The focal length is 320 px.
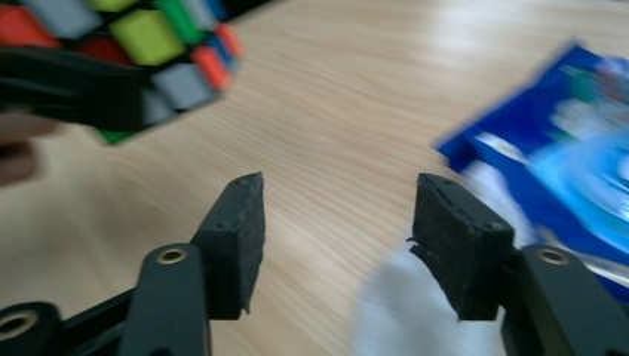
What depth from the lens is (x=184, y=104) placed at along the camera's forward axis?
0.421 feet

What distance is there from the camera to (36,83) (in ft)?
0.327

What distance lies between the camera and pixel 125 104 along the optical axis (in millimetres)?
109

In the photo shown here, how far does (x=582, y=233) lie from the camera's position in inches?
5.58

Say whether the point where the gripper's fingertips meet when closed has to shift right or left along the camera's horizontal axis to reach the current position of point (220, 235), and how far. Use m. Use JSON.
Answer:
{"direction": "left", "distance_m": 0.029}

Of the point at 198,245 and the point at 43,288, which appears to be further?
the point at 43,288

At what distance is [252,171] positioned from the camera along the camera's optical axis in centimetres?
25.0

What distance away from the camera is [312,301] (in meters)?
0.168

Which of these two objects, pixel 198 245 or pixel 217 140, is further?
pixel 217 140

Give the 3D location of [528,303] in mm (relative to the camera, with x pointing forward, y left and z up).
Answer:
(61, -41, -24)

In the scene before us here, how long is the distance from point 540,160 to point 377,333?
0.412 ft

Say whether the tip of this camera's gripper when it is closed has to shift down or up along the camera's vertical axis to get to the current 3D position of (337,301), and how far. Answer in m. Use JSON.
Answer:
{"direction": "down", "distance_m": 0.055}

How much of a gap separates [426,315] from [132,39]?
0.172m

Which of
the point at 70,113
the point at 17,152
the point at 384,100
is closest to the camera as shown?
the point at 70,113

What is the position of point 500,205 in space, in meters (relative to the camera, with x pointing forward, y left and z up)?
(0.151, -0.089, -0.013)

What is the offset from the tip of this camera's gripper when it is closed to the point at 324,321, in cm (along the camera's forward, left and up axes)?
(4.7, 0.3, -6.3)

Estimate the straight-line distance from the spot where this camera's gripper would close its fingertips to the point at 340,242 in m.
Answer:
0.083

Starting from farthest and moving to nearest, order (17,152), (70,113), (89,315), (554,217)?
(17,152), (554,217), (70,113), (89,315)

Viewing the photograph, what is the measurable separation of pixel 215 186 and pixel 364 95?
155mm

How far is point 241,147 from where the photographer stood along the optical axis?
0.900ft

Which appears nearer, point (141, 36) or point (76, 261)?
point (141, 36)

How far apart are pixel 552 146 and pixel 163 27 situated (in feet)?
0.660

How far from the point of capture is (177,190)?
25.0 centimetres

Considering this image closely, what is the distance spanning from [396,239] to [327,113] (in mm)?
142

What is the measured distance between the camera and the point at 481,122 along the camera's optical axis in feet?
0.580

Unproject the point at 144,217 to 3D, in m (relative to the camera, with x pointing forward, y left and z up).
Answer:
(0.235, 0.124, -0.028)

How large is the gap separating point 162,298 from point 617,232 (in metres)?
0.179
